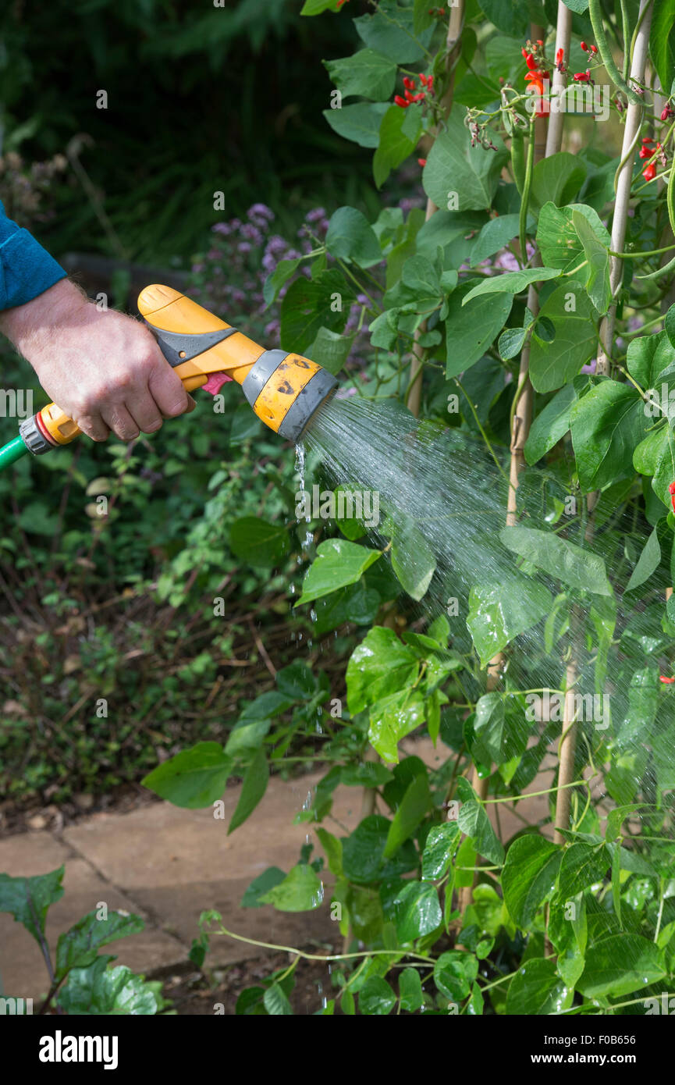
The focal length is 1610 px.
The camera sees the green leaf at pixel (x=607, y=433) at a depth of 103.3 centimetres.
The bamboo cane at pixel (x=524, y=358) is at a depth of 116.0 centimetres.
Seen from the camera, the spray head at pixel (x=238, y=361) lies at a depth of 107.0 centimetres.
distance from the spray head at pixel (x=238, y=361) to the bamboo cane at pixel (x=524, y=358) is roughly 22.1 centimetres
